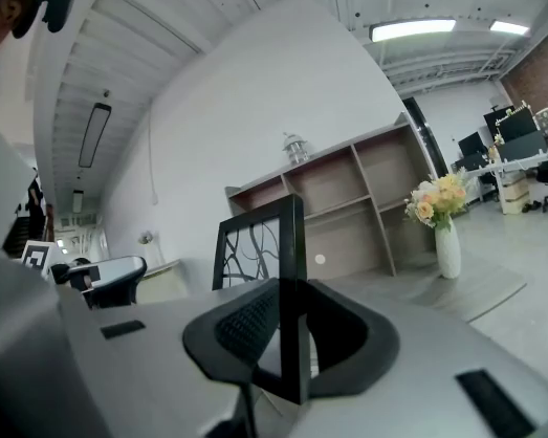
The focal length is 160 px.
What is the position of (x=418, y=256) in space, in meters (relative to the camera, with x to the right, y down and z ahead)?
(0.626, 0.180, 0.526)

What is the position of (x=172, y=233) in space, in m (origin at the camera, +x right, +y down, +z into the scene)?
(-0.878, 0.133, 1.271)

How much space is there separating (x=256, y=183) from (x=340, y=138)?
1.489 ft

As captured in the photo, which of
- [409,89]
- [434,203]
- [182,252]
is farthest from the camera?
[409,89]

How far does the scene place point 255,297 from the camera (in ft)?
0.283

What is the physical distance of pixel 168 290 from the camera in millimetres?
845

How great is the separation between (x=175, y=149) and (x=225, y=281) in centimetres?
143.1

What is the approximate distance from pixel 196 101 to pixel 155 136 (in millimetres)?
667

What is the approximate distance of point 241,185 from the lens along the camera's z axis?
0.905 metres

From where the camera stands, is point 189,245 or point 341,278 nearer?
point 341,278

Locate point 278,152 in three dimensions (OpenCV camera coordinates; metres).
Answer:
(0.018, -0.350, 0.787)

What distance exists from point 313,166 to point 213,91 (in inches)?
39.41

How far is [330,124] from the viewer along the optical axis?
0.655 metres

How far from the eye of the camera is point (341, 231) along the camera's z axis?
2.277ft

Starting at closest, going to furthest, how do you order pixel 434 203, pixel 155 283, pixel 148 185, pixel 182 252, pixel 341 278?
1. pixel 434 203
2. pixel 341 278
3. pixel 155 283
4. pixel 182 252
5. pixel 148 185

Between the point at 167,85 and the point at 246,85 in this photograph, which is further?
the point at 167,85

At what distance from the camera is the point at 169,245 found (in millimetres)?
1320

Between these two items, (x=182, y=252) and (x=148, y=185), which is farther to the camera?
(x=148, y=185)

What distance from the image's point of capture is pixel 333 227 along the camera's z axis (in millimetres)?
706

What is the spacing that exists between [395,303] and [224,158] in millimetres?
1085

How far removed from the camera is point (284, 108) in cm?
74.2

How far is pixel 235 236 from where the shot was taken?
0.160m

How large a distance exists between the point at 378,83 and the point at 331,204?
679 mm
